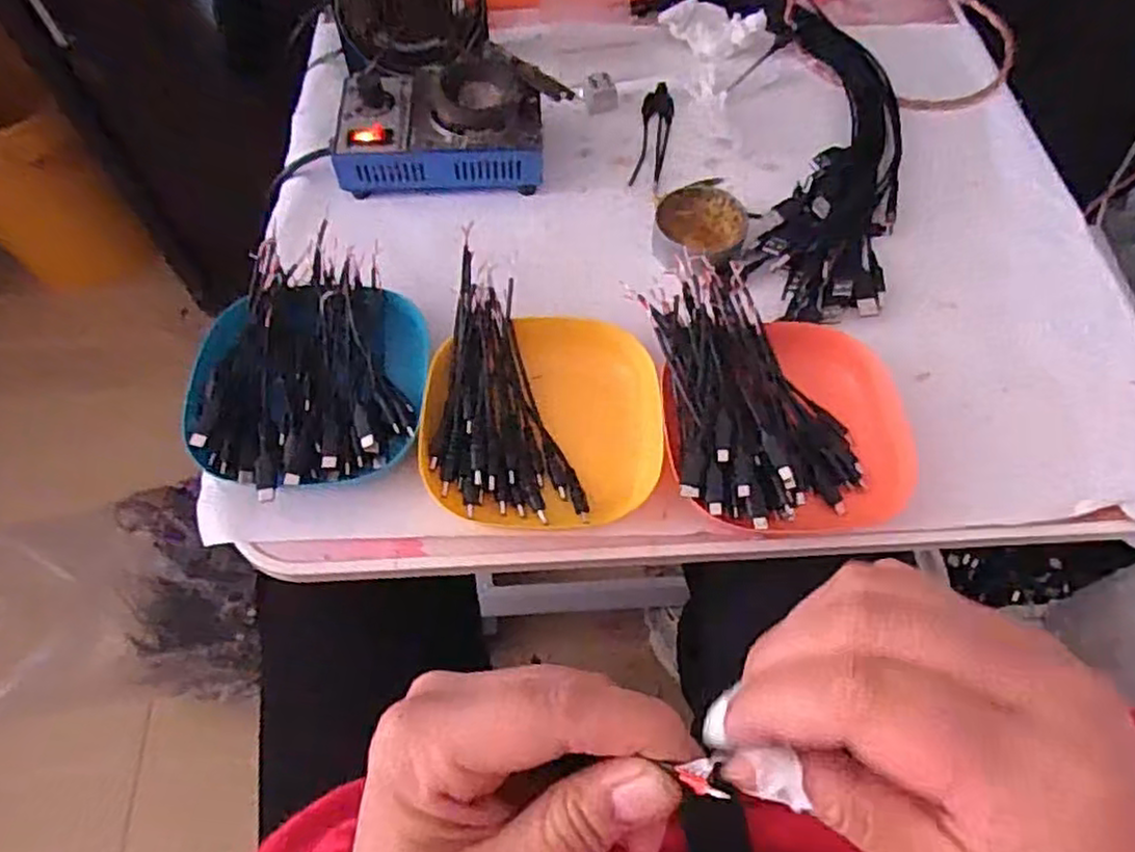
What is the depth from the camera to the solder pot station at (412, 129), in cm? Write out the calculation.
Edges: (330, 142), (543, 140)
True size across the view: about 15.9 cm
Size in the image = sqrt((543 - 330)^2 + (142 - 140)^2) = 213 px
Focal length: about 740 px
Depth = focal length * true size / size in the image = 740 * 15.9 / 213 = 55.2 cm
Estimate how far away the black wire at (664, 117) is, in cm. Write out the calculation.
Edges: (669, 93), (653, 188)
True size across the view: about 7.8 cm
Size in the image = sqrt((669 - 653)^2 + (188 - 93)^2) = 96 px
Depth = focal length * true size / size in the image = 740 * 7.8 / 96 = 60.1 cm
